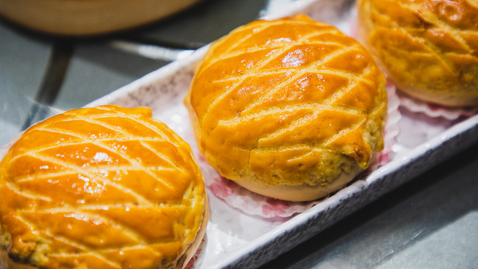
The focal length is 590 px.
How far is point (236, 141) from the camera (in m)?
0.24
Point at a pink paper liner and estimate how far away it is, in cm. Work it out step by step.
Location: (285, 206)
Edge pixels: (227, 202), (398, 131)
Span in pixels = sqrt((398 - 227)**2 + (202 - 131)**2) = 185 px
Real span ~ 8.4 cm
Distance from the camera = focal length * real span / span in pixels = 590 * 8.4 / 185 = 26.8 cm
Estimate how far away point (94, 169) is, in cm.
22.4
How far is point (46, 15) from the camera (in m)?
0.31
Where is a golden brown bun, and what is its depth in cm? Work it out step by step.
Location: (287, 105)
Edge pixels: (184, 100), (385, 111)
Span in pixels = sqrt((385 - 184)**2 + (111 - 100)**2) = 201 px
Real span ~ 8.4 cm
Distance from the camera = focal length * real span / span in pixels = 590 * 8.4 / 201 = 24.7 cm
